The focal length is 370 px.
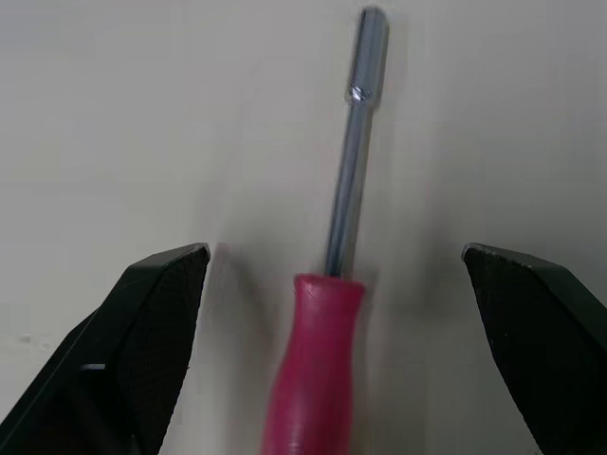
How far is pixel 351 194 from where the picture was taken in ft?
0.345

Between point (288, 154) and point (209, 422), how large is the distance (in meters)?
0.077

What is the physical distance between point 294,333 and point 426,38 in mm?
98

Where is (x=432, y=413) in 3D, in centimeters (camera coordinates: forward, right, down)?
(9.2, 3.2, 4.7)

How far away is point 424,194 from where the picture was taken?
0.345ft

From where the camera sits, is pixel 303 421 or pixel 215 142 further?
pixel 215 142

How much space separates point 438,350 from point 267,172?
68mm

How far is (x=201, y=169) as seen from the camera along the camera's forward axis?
0.376 ft

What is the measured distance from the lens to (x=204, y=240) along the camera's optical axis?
0.358ft

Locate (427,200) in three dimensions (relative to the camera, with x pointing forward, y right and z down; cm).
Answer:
(10.5, 3.5, -0.7)

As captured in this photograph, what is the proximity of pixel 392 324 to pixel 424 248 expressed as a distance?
0.073ft

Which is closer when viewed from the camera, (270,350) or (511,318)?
(511,318)

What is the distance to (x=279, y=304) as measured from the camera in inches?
4.05

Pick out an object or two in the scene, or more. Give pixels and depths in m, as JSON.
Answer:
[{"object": "pink-handled screwdriver", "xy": [321, 370], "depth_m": 0.087}]

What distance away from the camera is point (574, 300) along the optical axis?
0.212 feet

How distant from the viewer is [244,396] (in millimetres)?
97

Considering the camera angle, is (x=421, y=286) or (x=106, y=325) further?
(x=421, y=286)

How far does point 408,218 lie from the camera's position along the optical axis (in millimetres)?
104
